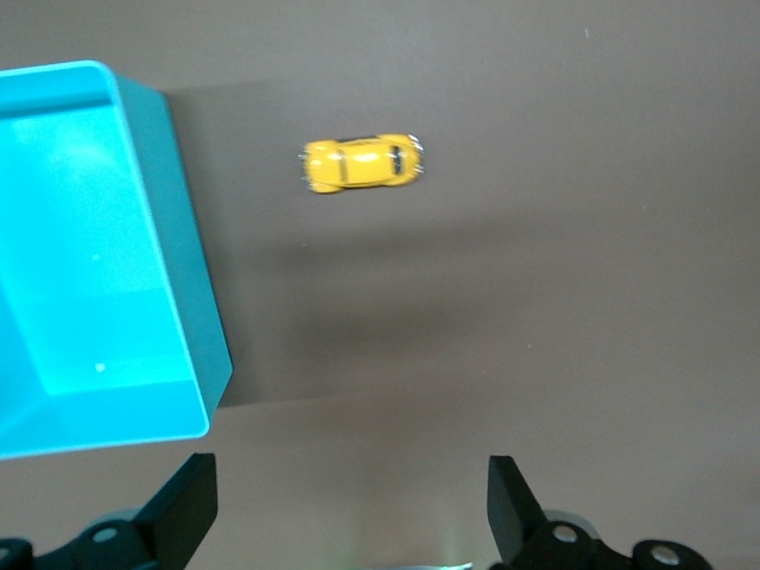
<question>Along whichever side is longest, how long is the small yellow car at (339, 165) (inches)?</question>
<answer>4.5 inches</answer>
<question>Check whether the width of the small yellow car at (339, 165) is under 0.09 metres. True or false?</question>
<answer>true</answer>
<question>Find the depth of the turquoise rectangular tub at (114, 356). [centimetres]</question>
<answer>51.3 centimetres</answer>
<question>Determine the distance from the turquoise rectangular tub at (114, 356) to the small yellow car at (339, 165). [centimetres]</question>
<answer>33.7 centimetres</answer>
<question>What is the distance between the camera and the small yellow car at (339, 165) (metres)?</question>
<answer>0.412 metres</answer>
